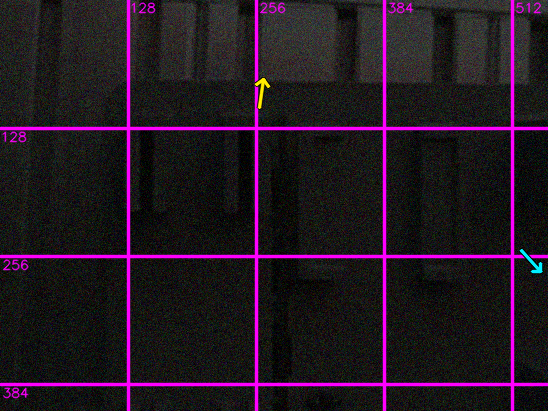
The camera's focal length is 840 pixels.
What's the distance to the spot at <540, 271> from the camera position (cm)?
34.0 cm

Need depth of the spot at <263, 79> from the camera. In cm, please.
32.9 cm

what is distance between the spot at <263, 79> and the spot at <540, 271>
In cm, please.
13.2 cm

